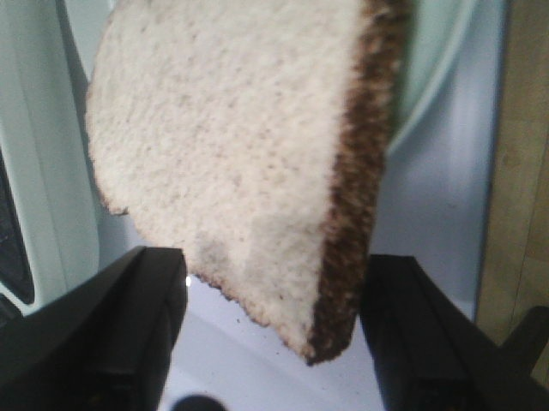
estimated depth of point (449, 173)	12.2 cm
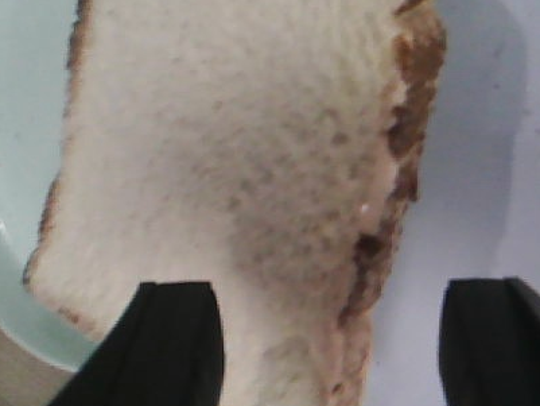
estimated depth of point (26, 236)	26.8 cm
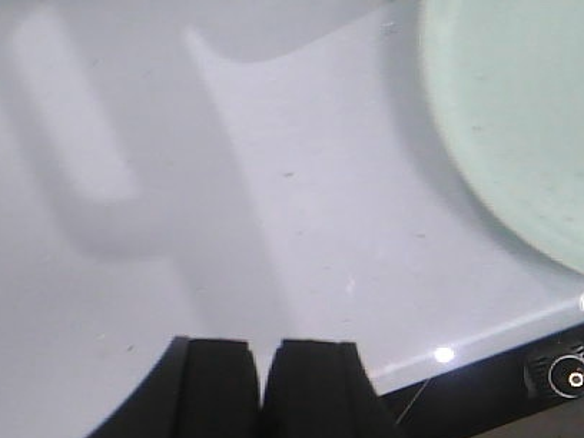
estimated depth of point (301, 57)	30.1 cm
